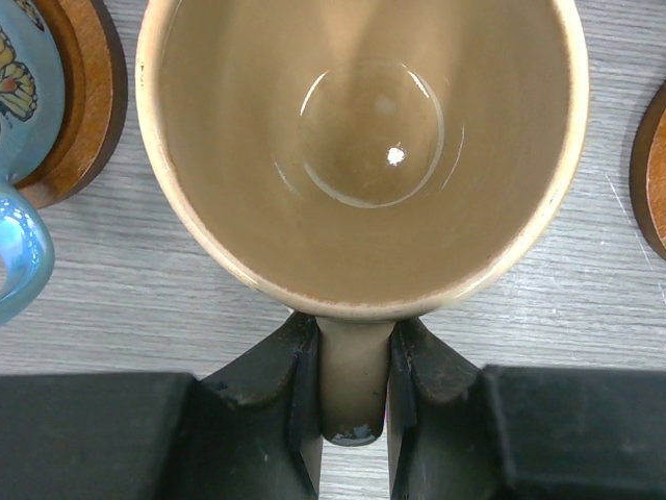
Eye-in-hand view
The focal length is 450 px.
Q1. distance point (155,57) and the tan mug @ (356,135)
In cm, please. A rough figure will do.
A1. 7 centimeters.

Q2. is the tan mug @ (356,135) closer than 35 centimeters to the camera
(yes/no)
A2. Yes.

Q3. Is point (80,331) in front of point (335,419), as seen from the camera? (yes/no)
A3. No.

